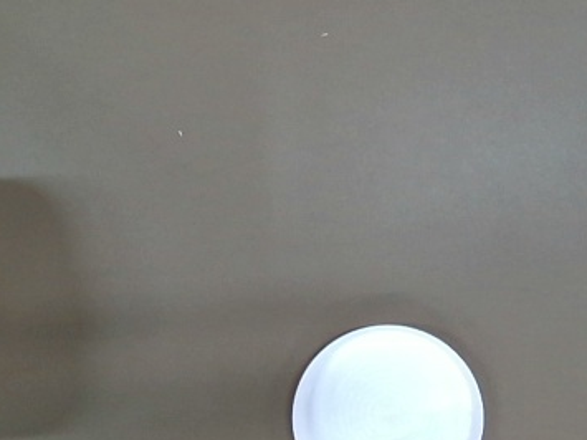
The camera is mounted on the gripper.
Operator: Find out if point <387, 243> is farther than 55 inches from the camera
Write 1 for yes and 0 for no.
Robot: 0
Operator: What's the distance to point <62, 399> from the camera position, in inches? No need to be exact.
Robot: 26
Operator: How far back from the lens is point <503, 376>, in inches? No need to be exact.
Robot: 24
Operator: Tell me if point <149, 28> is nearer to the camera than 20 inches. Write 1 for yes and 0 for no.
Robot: 0
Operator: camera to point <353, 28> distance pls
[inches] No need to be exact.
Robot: 24
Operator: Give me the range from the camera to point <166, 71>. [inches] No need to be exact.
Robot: 25
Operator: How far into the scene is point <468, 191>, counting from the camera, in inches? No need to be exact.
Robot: 24
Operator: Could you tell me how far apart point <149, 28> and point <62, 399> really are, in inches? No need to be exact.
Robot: 15
